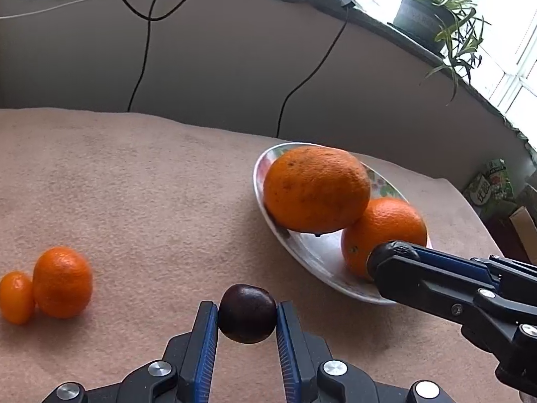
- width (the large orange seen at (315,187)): 0.068 meters
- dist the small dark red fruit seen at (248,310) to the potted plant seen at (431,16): 0.642 meters
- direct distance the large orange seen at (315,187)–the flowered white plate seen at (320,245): 0.082 meters
